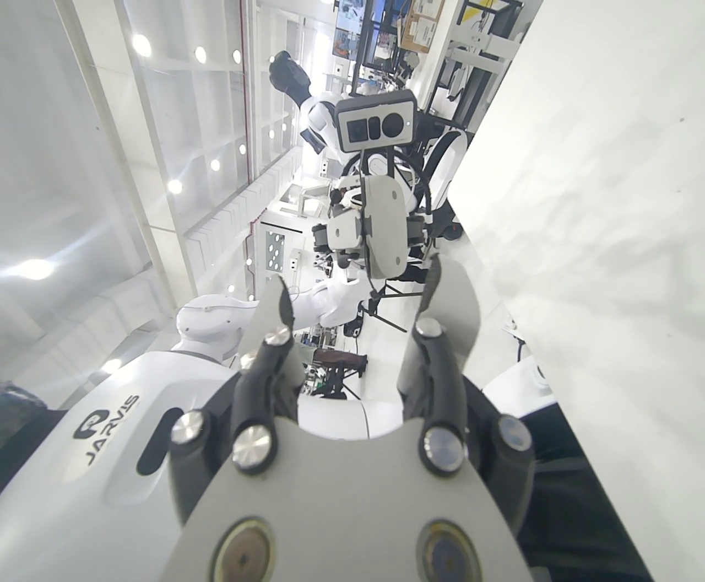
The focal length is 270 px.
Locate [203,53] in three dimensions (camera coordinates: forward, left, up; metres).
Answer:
(4.156, 2.617, 3.784)

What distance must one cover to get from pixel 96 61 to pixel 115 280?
325.4 cm

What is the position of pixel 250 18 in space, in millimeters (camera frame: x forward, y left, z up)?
(4605, 2006, 4832)

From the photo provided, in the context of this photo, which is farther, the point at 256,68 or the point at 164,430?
the point at 256,68

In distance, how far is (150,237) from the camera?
442.9cm

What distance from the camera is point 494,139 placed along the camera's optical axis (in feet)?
1.33

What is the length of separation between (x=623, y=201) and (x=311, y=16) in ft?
22.73

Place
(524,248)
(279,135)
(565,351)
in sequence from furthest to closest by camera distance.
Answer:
(279,135)
(524,248)
(565,351)

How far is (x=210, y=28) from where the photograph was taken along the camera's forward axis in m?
4.11

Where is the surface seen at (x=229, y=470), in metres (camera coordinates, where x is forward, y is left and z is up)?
(0.057, 0.030, -0.046)

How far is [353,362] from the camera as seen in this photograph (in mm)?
3664

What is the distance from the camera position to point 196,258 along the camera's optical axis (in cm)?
493.2

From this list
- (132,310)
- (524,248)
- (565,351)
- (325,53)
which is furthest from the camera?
(325,53)

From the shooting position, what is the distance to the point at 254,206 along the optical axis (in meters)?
5.70

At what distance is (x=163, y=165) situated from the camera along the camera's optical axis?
3.92m

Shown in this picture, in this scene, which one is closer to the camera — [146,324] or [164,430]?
[164,430]

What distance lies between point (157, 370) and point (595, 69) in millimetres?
637

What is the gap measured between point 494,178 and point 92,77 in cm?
529.6

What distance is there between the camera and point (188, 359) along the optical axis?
382 mm

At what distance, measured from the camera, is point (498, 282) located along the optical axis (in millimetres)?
315

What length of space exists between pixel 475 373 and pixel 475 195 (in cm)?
126.9

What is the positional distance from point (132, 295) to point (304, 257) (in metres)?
3.25

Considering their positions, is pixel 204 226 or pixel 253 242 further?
pixel 253 242
